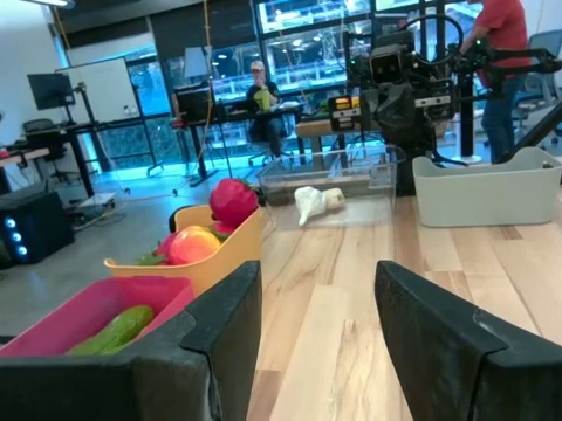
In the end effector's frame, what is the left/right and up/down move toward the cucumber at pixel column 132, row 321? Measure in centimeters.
Go 16.3 cm left and 17.6 cm down.

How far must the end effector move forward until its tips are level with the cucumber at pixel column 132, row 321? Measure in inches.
Close to 8.9 in.

